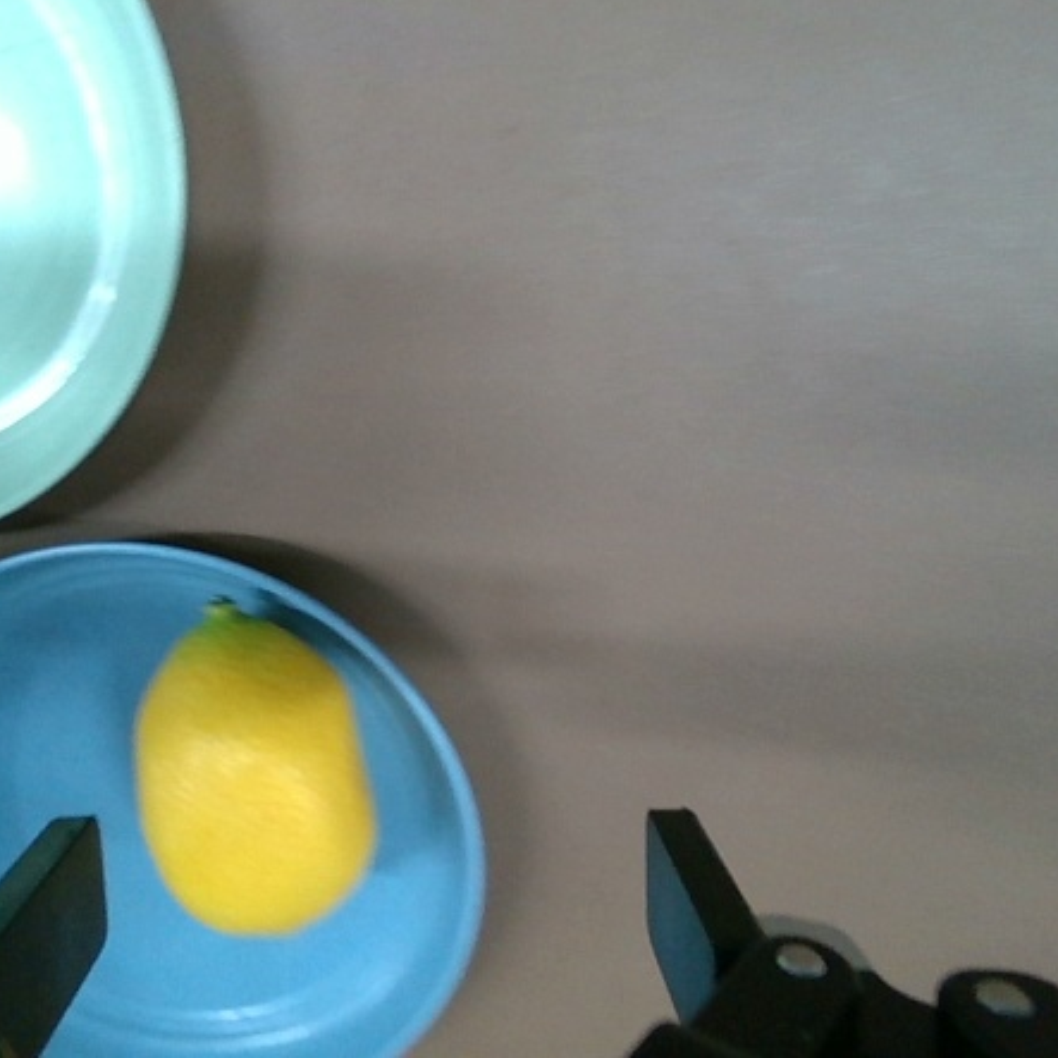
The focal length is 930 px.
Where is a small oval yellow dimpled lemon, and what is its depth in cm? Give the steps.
Pixel: (259, 825)
Edges: (213, 602), (282, 932)
Size in pixels = √((282 − 213)² + (932 − 602)²) = 337 px
True size ≈ 8.9 cm
Distance from the camera = focal length × true size / size in pixels = 930 × 8.9 / 337 = 24.6 cm
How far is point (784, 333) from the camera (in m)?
0.24
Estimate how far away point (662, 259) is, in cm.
24.2
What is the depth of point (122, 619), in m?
0.28
